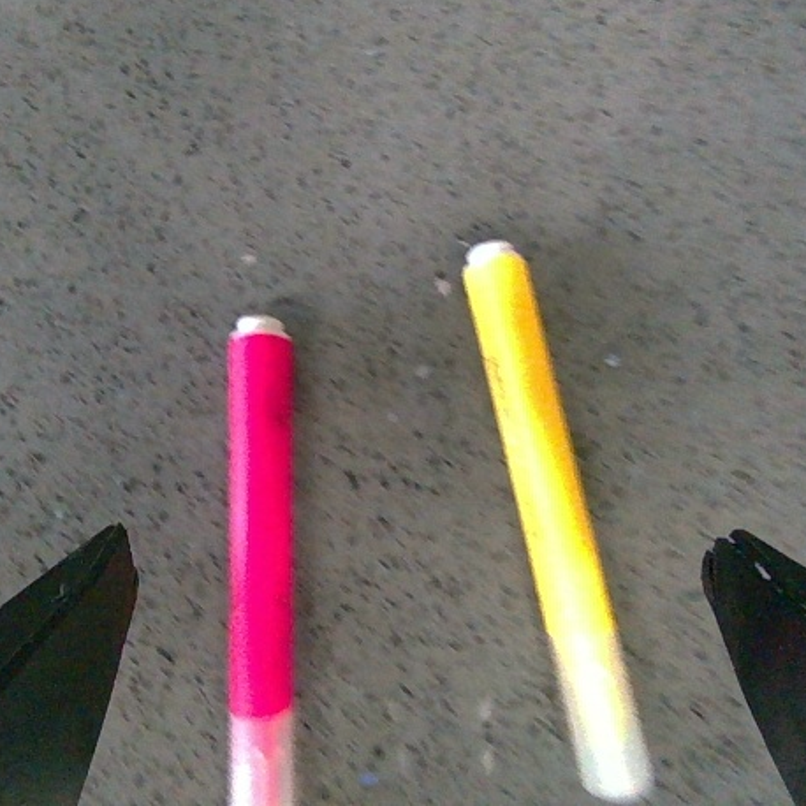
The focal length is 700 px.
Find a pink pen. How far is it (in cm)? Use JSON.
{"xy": [257, 344], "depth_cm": 17.8}
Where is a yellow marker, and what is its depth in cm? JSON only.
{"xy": [615, 766], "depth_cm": 15.7}
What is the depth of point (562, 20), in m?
0.199
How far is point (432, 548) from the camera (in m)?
0.176
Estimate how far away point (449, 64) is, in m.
0.201
